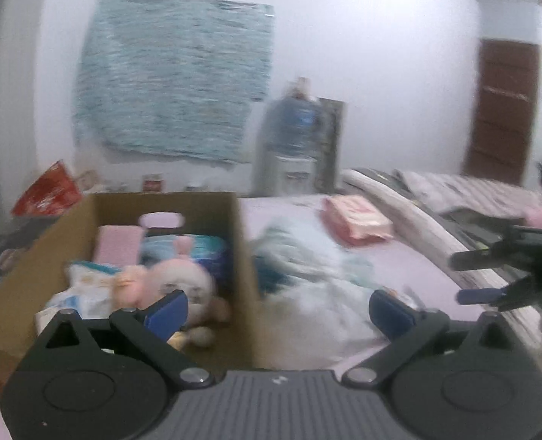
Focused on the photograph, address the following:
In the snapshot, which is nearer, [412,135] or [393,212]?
[393,212]

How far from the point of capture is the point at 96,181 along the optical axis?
5.731ft

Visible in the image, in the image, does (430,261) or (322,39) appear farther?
(322,39)

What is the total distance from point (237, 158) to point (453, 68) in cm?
227.4

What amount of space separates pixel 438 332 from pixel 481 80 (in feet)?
11.159

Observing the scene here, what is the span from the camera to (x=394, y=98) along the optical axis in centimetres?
205.6

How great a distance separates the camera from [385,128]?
7.018 ft

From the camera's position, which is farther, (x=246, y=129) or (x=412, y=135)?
(x=412, y=135)

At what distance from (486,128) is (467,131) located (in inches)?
8.71

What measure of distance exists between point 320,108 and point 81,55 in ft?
5.856

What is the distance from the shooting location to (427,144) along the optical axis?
90.84 inches

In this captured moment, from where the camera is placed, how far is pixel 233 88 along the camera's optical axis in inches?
70.72

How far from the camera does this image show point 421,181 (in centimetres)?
82.3

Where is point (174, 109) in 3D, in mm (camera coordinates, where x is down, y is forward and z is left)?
(-757, 1757, 659)

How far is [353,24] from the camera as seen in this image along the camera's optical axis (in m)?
1.751

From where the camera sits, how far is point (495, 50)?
1.875m

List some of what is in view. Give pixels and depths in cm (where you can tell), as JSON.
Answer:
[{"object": "pink-sheeted bed", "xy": [409, 256], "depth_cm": 55.1}, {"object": "folded pink cloth", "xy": [118, 243], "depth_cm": 42.5}, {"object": "pink round-headed plush toy", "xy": [179, 281], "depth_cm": 31.0}, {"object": "pink packet", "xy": [356, 216], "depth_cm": 62.3}, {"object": "open cardboard box", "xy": [244, 249]}]

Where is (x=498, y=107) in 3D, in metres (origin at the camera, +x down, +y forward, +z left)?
(-1.180, 2.037, -2.311)
